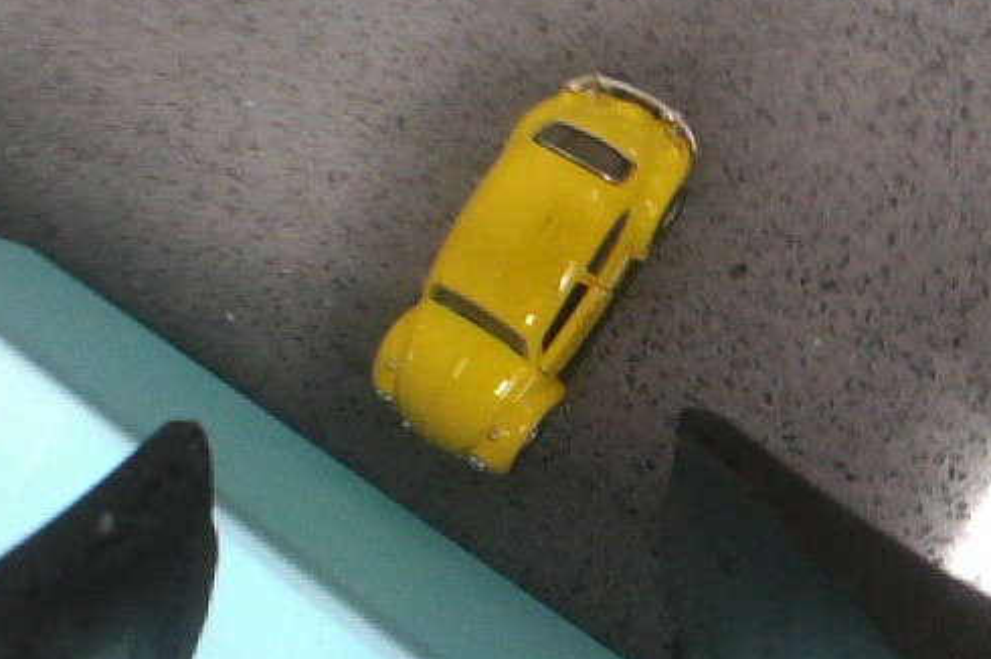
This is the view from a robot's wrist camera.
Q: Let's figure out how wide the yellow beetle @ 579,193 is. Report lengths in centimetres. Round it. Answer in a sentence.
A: From the image, the width of the yellow beetle @ 579,193 is estimated at 4 centimetres.
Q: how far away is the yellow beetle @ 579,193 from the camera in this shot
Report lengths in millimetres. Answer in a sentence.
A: From the viewpoint of this photo, the yellow beetle @ 579,193 is 234 millimetres away.
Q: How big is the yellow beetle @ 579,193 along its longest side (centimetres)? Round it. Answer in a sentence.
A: Tip to tip, the yellow beetle @ 579,193 measures about 10 centimetres.
